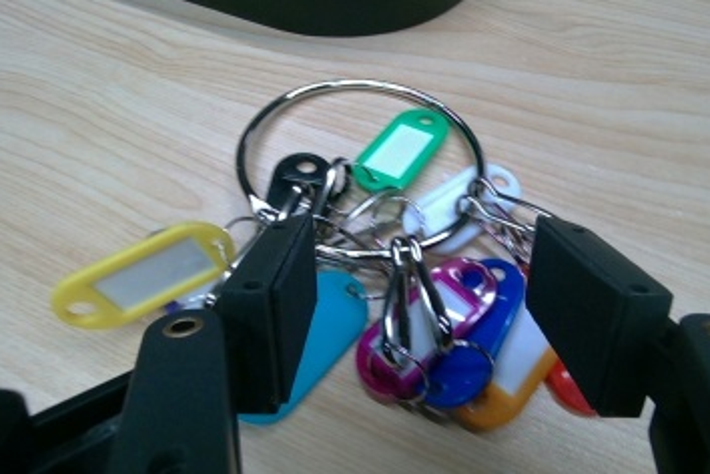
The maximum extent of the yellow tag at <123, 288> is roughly 0.047m.
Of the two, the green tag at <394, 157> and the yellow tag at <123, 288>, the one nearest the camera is the yellow tag.
